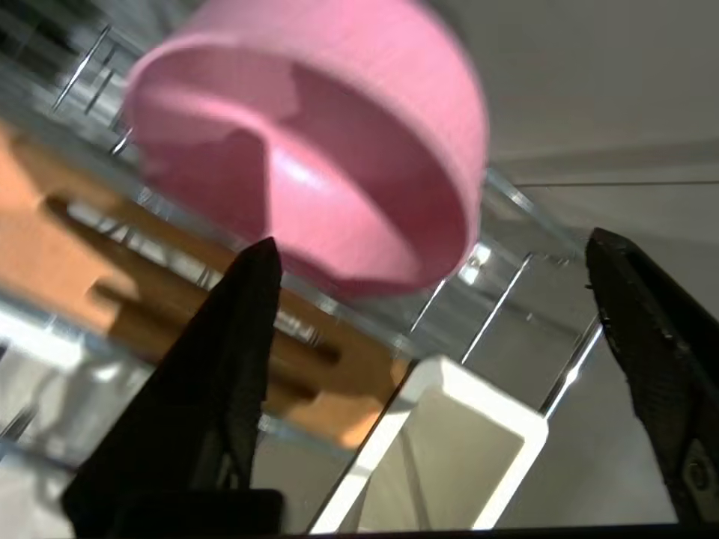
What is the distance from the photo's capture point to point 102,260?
172 mm

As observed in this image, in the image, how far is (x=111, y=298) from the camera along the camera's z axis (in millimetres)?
175

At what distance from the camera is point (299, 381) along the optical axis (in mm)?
191

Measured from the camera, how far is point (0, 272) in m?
0.17

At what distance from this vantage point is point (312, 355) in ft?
0.62

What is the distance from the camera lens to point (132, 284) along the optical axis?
175 millimetres

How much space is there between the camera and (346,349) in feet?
0.62

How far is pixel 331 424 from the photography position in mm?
192
